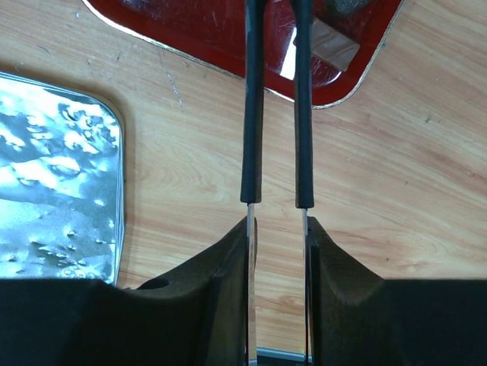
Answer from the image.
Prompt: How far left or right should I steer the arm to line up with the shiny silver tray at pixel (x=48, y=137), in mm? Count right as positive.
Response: -156

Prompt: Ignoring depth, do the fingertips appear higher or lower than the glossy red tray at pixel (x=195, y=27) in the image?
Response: lower

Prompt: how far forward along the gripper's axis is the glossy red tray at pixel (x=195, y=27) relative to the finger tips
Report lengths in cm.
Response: 11.2

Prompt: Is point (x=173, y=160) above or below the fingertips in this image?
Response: above

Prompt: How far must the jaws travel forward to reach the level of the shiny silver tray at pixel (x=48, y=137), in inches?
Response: 3.1

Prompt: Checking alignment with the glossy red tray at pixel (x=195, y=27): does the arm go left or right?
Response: left

